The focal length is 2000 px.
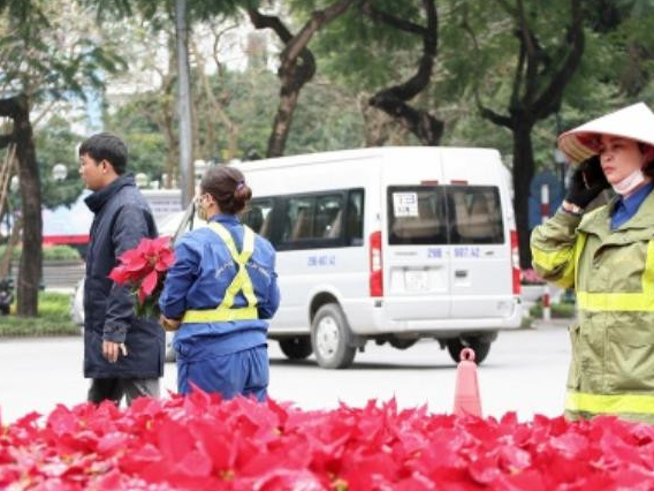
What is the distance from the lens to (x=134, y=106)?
1827 inches

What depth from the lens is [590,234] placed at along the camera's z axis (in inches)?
246

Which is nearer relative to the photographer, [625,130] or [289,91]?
[625,130]

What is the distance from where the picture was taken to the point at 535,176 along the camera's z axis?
4363cm

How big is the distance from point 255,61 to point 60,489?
49.9m

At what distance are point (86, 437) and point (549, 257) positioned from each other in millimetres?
2271

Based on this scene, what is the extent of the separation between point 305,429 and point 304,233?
18.0 m

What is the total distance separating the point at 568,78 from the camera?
112 feet

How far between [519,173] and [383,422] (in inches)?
1235

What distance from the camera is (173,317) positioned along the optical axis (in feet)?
27.5

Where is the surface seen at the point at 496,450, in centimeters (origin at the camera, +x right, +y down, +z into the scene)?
(37, 45, 440)

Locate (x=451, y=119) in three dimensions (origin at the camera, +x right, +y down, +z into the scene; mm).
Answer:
(2864, -2893, 46263)

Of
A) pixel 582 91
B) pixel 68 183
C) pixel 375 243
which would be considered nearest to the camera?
pixel 375 243

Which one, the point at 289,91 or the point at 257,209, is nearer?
the point at 257,209

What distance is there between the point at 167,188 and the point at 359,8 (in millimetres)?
22859

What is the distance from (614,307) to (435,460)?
2223 mm

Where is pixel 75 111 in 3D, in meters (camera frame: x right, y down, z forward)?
(-6.79, -3.62, 53.81)

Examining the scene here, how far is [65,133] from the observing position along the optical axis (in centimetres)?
5876

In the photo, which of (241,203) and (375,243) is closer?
(241,203)

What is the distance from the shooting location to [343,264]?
71.8 ft

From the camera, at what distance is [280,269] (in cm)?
2276

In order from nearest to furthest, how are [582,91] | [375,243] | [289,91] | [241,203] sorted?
[241,203] → [375,243] → [289,91] → [582,91]

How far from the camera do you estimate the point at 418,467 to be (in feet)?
13.2
